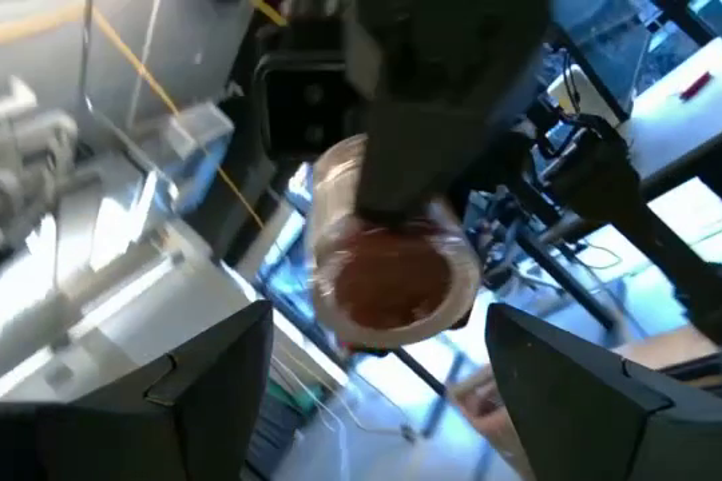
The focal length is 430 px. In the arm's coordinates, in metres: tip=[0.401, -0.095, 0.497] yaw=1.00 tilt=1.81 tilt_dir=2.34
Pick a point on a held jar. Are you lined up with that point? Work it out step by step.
Held jar: at (391, 273)
Where the gripper would land, going straight down: (378, 320)
Error right in the picture ~ 0.010 m
Error up in the picture ~ -0.009 m, ignoring height (the point only appears above the landing spot because of the viewpoint)
Picture right, in the arm's axes = (cos(yaw), sin(yaw)) = (cos(1.00), sin(1.00)) = (0.540, 0.841)
Picture up, in the arm's axes = (-sin(yaw), cos(yaw)) = (-0.841, 0.540)
Move = error right * picture right + error up * picture up = 0.010 * (0.540, 0.841) + (-0.009) * (-0.841, 0.540) = (0.013, 0.004) m
Goal = tip + move = (0.401, -0.095) + (0.013, 0.004) = (0.414, -0.091) m
Distance to move = sqrt(0.013**2 + 0.004**2) = 0.014 m
Lined up (within 0.02 m)? 0.014 < 0.02, so yes
